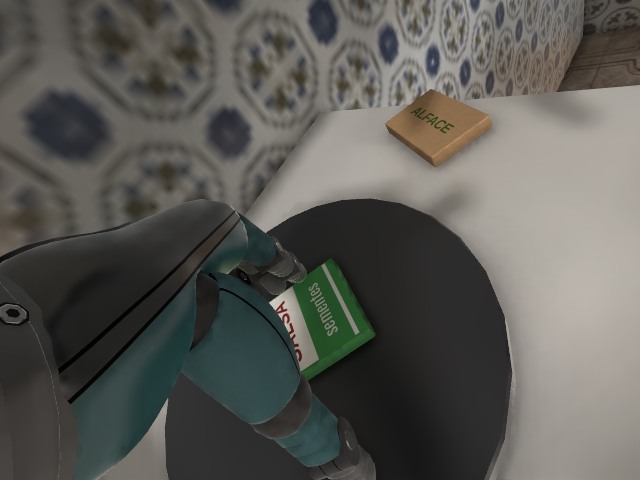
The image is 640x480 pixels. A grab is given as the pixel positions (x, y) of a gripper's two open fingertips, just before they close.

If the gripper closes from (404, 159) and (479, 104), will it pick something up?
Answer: Yes

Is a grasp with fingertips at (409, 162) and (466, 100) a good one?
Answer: Yes

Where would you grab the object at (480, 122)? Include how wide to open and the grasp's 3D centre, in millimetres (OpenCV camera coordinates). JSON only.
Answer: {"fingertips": [[398, 153], [470, 101]], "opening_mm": 83, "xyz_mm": [113, -111, 320]}

